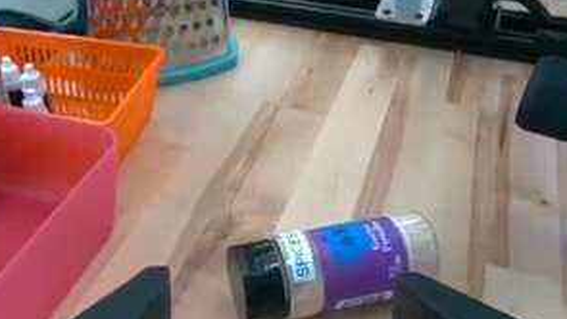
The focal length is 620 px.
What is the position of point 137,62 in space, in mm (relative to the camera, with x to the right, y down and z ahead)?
(-116, -76, 486)

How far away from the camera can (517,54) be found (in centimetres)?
60.3

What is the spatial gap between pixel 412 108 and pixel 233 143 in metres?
0.156

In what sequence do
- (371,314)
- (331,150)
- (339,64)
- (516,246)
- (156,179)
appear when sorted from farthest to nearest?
(339,64) → (331,150) → (156,179) → (516,246) → (371,314)

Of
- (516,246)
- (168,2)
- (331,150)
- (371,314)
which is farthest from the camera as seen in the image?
(168,2)

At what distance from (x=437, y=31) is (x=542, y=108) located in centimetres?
25.6

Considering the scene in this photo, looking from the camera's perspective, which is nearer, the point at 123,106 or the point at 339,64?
the point at 123,106

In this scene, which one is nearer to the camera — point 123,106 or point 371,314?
point 371,314

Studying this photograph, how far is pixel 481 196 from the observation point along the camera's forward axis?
447 millimetres

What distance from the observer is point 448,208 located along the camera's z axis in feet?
1.423

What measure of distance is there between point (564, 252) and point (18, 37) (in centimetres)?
43.4

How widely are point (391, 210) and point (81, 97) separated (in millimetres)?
269

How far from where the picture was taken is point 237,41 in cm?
59.0

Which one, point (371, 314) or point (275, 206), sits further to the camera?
point (275, 206)

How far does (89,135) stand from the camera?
379 mm

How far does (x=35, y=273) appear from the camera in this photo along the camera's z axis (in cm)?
30.7

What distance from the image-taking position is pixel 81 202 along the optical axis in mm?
337

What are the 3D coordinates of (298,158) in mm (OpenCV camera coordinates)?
(10, 0, 472)

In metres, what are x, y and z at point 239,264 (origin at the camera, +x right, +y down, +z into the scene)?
(-0.024, 0.055, 0.327)

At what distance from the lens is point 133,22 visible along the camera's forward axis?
52.2cm

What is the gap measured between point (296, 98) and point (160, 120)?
0.118 meters

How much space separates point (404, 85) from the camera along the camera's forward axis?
0.565 metres

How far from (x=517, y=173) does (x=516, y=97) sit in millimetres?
113
